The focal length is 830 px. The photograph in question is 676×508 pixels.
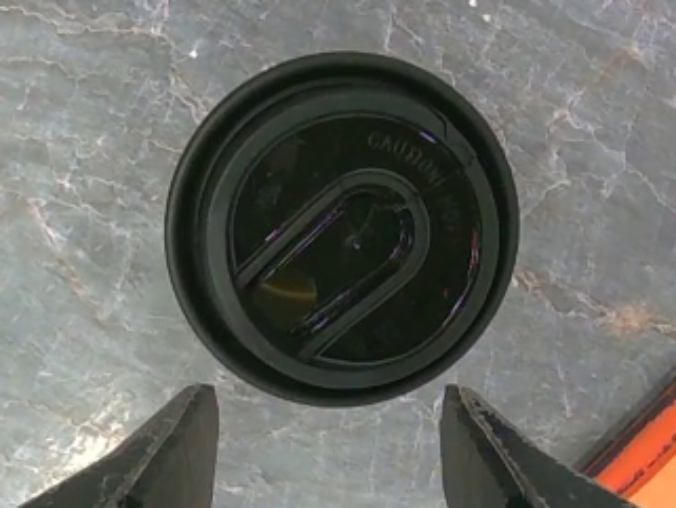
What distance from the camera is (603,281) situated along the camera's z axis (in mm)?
318

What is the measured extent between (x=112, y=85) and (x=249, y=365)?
0.127 metres

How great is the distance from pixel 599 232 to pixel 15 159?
21.3 cm

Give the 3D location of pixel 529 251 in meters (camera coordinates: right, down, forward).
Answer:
(0.072, -0.001, 0.312)

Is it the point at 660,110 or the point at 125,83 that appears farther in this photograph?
the point at 660,110

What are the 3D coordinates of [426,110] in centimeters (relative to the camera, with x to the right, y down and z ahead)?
(2.1, -3.3, 19.4)

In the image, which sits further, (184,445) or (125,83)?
(125,83)

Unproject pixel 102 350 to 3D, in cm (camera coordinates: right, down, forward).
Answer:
(-8.4, 3.5, 29.2)

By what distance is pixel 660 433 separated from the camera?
31.5 cm

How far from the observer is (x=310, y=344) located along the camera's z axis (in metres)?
0.195

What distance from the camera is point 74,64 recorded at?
0.913 ft

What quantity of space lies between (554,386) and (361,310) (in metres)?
0.153

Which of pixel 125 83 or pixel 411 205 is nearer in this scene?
pixel 411 205

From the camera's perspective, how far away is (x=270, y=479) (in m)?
0.308

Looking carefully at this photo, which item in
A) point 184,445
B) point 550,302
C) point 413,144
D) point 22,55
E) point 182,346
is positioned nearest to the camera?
point 184,445

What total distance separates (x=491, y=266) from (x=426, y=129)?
0.037 m

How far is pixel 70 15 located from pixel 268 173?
5.08 inches

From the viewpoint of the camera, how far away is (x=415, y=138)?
0.634 ft

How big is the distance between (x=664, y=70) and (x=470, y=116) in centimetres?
14.5

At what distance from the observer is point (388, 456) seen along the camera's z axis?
1.031 feet

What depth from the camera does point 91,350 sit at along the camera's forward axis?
291 mm

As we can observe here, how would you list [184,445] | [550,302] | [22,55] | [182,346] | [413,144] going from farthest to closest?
[550,302], [182,346], [22,55], [413,144], [184,445]

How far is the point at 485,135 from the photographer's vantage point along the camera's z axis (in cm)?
20.5
